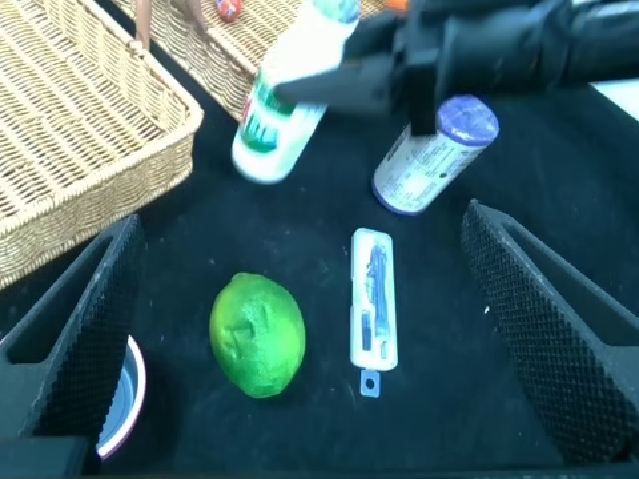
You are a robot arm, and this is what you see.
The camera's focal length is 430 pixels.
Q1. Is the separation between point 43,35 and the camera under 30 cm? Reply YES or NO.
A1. NO

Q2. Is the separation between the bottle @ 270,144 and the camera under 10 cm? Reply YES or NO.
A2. NO

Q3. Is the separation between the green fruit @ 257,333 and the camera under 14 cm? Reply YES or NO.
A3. NO

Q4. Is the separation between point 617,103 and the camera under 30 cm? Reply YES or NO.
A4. NO

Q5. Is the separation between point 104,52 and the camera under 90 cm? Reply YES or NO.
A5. YES

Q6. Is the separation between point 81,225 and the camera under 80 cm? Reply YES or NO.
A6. YES

